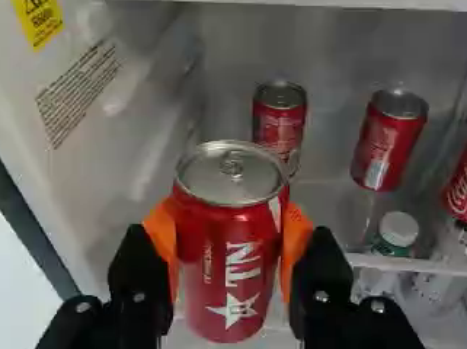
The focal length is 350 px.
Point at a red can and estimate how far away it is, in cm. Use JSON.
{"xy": [396, 114], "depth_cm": 34.1}
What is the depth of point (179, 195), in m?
0.173
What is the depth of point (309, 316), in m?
0.122
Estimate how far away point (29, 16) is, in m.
0.155
